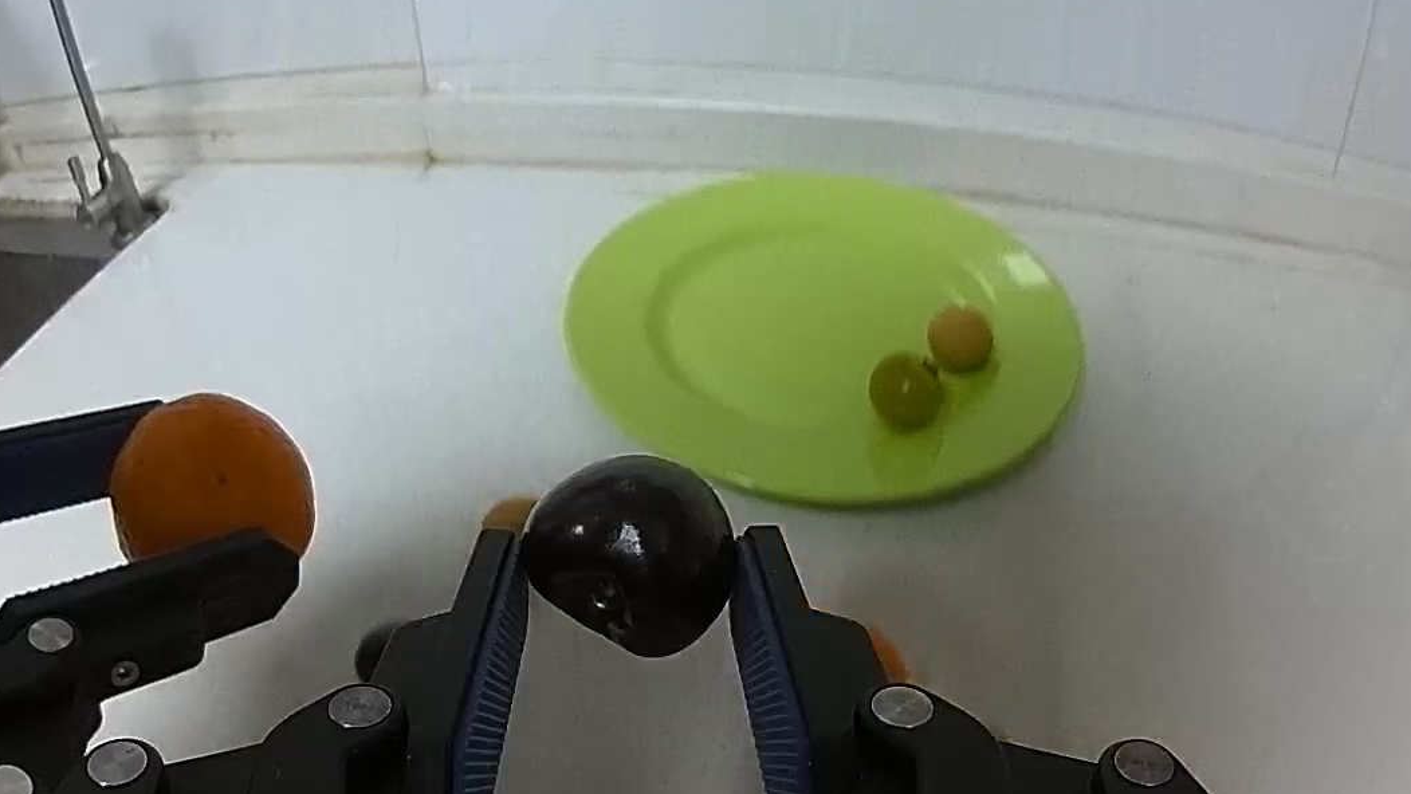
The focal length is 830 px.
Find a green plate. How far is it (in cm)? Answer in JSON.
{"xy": [731, 322], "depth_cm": 35.1}
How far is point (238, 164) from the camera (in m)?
0.55
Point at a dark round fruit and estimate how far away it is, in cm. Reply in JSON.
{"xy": [627, 546], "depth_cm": 10.4}
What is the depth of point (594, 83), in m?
0.47
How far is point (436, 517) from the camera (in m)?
0.28
